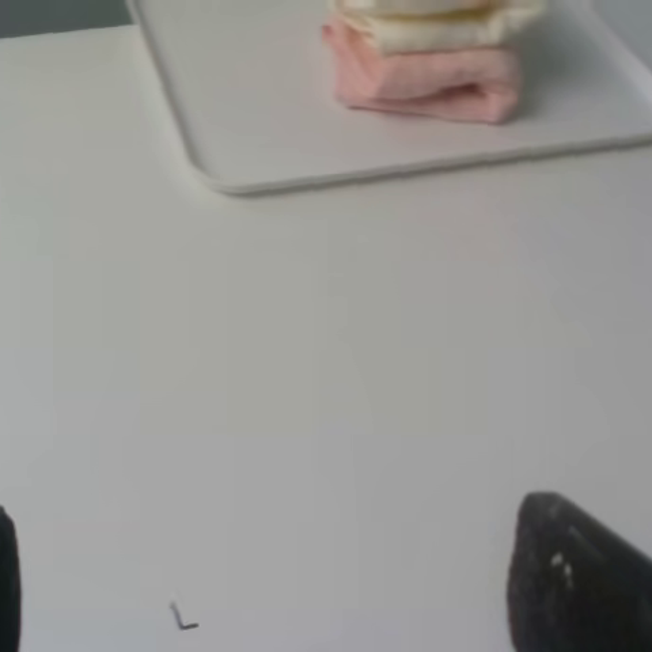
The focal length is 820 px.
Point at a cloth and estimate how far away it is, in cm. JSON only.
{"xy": [481, 27], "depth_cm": 56.4}
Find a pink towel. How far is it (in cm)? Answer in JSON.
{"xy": [463, 84], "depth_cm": 58.7}
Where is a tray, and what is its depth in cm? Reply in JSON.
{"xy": [243, 67], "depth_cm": 64.2}
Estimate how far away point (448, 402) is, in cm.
45.4
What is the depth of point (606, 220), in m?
0.563
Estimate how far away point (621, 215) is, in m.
0.568
